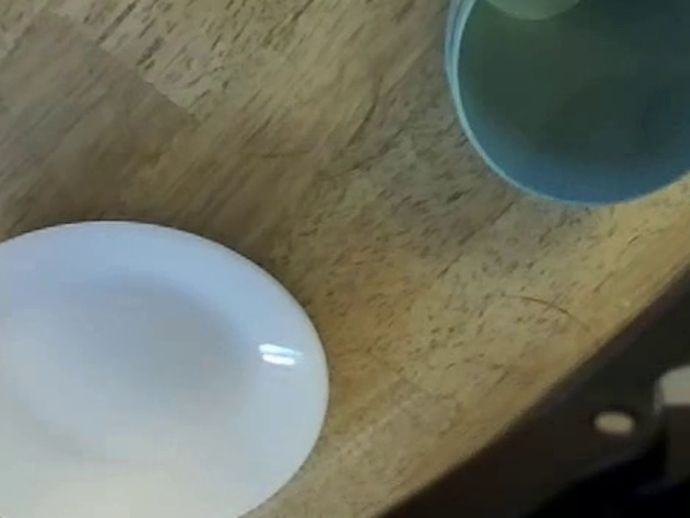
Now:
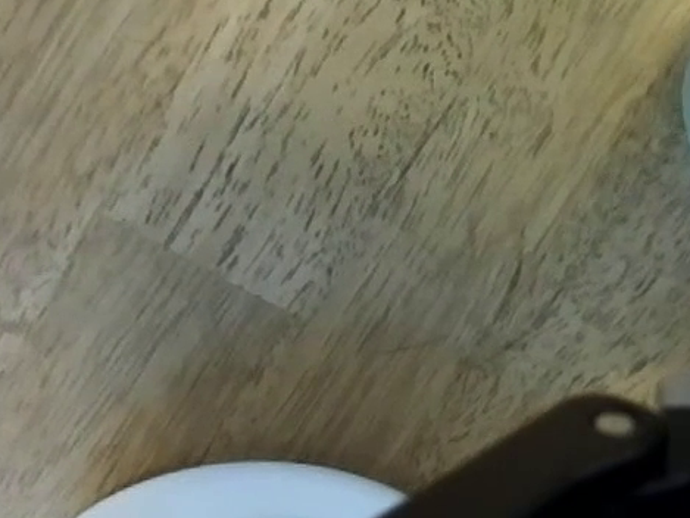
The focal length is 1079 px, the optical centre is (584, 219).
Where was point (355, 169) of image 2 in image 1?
[258, 8]
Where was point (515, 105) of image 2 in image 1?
out of view
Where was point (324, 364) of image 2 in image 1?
[209, 158]
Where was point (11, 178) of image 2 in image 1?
out of view
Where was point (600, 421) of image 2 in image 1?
on the gripper
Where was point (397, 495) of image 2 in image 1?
[253, 269]
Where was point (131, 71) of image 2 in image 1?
out of view
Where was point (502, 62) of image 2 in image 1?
out of view
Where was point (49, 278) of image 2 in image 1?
out of view
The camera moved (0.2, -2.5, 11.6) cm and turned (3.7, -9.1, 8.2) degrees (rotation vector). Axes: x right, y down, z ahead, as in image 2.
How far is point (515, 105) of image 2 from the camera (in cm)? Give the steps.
Match in image 1: out of view, so can't triangulate
Depth by eye ≈ 32.2 cm
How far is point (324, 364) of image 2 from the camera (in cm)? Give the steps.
Match in image 1: (209, 158)
Lens distortion: small
Without the rotation = (209, 158) rotated by (-3.7, 9.1, -8.2) degrees = (392, 269)
Parallax in y = 269 − 364 = -95 px
Pixels from centre = 269 − 219 = 50 px
Depth = (focal length × move down − pixels from centre × move ahead) ÷ parallax = (1079 × (-2.5) − 50 × 11.6) ÷ (-95) = (-2697.5 − 580) ÷ (-95) = -3277.5 ÷ (-95) = 34.5 cm
